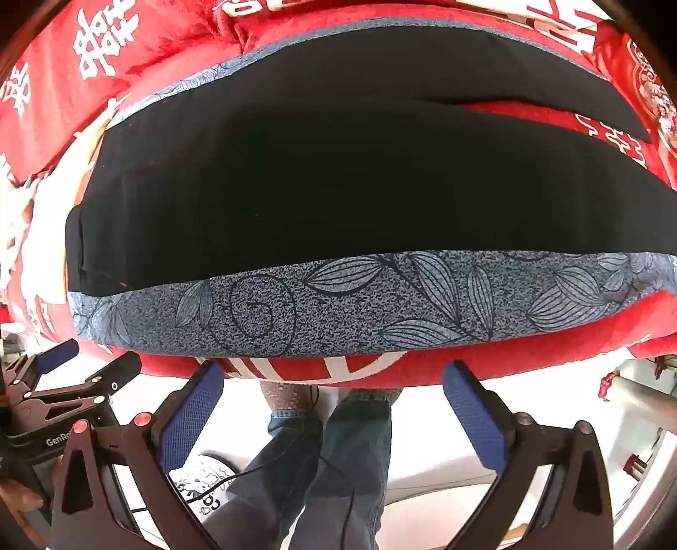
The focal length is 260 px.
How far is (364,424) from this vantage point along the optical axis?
40.1cm

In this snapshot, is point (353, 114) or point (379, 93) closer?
point (353, 114)

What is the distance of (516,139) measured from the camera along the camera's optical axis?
10.8cm

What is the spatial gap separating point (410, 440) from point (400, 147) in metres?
0.52

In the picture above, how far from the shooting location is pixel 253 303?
0.446ft

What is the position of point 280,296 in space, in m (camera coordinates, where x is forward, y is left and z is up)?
(0.135, 0.028, -0.004)

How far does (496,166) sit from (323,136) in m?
0.10

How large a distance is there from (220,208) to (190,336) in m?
0.08

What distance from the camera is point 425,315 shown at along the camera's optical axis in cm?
12.5

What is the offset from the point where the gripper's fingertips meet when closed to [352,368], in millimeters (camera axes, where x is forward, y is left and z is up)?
(33, -11, -15)

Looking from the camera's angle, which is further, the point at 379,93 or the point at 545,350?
the point at 379,93

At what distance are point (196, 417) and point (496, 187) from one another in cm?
18.2

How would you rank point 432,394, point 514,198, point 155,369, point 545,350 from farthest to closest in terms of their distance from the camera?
point 432,394 → point 155,369 → point 545,350 → point 514,198

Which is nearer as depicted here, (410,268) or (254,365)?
(410,268)

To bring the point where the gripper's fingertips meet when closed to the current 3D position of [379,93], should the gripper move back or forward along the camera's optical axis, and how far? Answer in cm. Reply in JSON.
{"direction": "forward", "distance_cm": 3.4}

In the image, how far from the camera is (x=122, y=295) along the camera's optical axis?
0.14 meters

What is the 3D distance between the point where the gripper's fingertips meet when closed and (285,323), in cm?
3.2

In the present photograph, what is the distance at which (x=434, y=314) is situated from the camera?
124mm

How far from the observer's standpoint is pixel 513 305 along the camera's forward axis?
11.1cm

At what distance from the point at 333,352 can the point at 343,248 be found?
0.180 feet

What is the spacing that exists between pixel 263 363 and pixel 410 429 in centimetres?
41.9

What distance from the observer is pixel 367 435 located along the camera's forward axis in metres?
0.38

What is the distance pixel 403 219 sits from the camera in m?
0.12

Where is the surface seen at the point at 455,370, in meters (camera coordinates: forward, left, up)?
(0.098, -0.052, -0.035)

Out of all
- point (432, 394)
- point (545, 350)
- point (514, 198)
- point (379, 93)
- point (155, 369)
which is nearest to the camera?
point (514, 198)

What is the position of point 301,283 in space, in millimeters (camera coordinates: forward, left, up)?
(133, 16, 2)

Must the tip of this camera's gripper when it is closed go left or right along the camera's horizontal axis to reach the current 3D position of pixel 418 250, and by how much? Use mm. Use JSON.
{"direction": "right", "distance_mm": 42}
